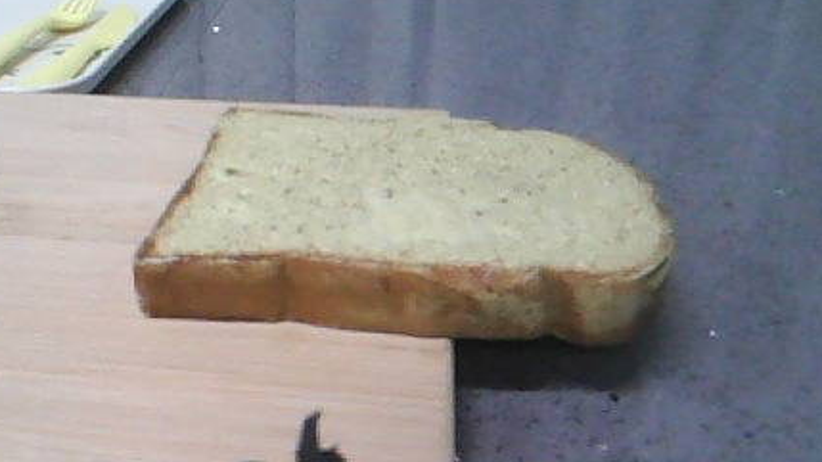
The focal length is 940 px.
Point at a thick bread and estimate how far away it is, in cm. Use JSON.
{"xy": [426, 227], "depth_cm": 26.2}
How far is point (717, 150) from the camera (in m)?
0.40
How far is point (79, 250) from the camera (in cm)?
29.0
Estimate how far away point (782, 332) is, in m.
0.28
